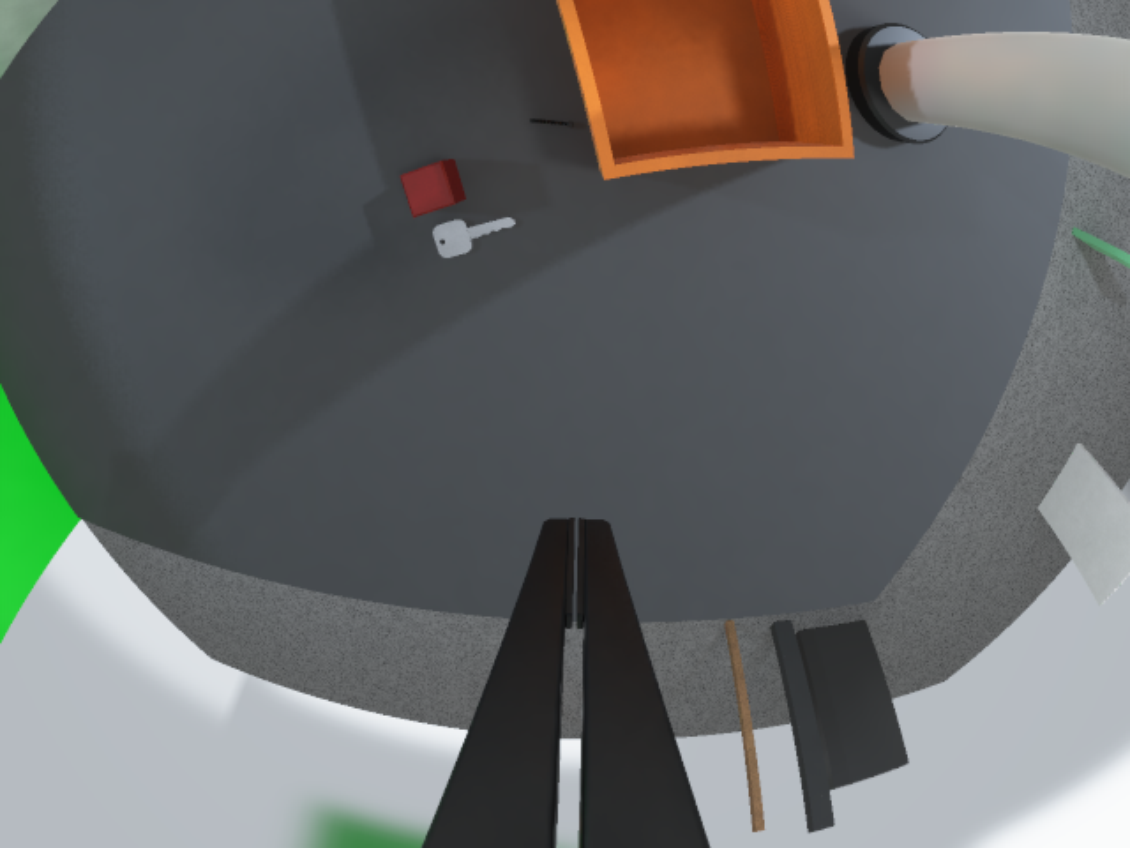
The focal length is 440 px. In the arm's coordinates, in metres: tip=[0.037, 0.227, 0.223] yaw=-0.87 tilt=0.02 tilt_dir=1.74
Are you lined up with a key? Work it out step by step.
Key: at (463, 235)
Spot straight below the gripper: (586, 257)
Error right in the image ~ -0.082 m
Error up in the image ~ 0.019 m
Image right, in the arm's axes = (cos(yaw), sin(yaw)) = (cos(-0.87), sin(-0.87)) = (0.645, -0.764)
Image up, in the arm's axes = (-sin(yaw), cos(yaw)) = (0.764, 0.645)
Move = error right * image right + error up * image up = -0.082 * (0.645, -0.764) + 0.019 * (0.764, 0.645) = (-0.038, 0.075) m
New position = tip + move = (0.037, 0.227) + (-0.038, 0.075) = (-0.001, 0.302) m
Length of the move = sqrt((-0.038)**2 + 0.075**2) = 0.084 m
Lined up (within 0.02 m)? 0.084 >= 0.02, so no
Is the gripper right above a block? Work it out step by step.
Block: at (433, 188)
Spot straight below the gripper: (586, 257)
Error right in the image ~ -0.092 m
Error up in the image ~ 0.055 m
Image right, in the arm's axes = (cos(yaw), sin(yaw)) = (cos(-0.87), sin(-0.87)) = (0.645, -0.764)
Image up, in the arm's axes = (-sin(yaw), cos(yaw)) = (0.764, 0.645)
Move = error right * image right + error up * image up = -0.092 * (0.645, -0.764) + 0.055 * (0.764, 0.645) = (-0.017, 0.106) m
New position = tip + move = (0.037, 0.227) + (-0.017, 0.106) = (0.020, 0.333) m
Length of the move = sqrt((-0.017)**2 + 0.106**2) = 0.107 m
Lined up (within 0.02 m)? 0.107 >= 0.02, so no
